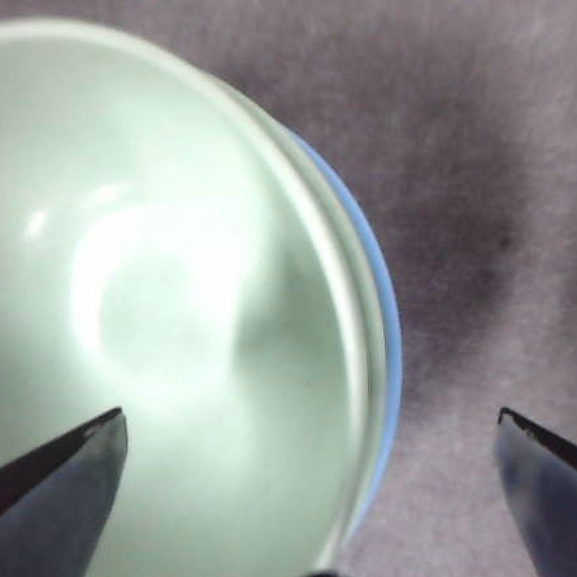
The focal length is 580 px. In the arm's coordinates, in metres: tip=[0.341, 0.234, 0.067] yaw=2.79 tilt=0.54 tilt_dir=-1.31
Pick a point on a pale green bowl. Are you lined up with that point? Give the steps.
Pale green bowl: at (116, 237)
Where the gripper would land: (336, 414)
Gap right in the image: about -0.074 m
Gap up in the image: about 0.052 m
Image right, in the arm's axes = (cos(yaw), sin(yaw)) = (cos(2.79), sin(2.79)) = (-0.939, 0.344)
Image up, in the arm's axes = (-sin(yaw), cos(yaw)) = (-0.344, -0.939)
Move = gap right * image right + gap up * image up = -0.074 * (-0.939, 0.344) + 0.052 * (-0.344, -0.939) = (0.052, -0.074) m
Goal = tip + move = (0.341, 0.234) + (0.052, -0.074) = (0.393, 0.160) m
Length of the move = sqrt(0.052^2 + (-0.074)^2) = 0.090 m
Lined up (within 0.02 m)? 0.090 >= 0.02, so no
